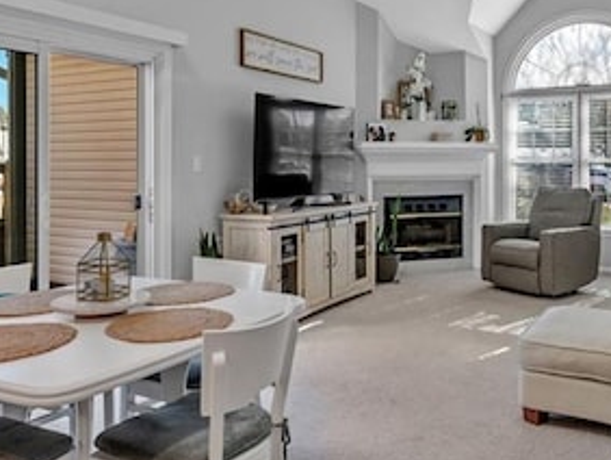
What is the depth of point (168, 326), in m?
1.887
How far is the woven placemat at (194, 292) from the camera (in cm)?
233.4
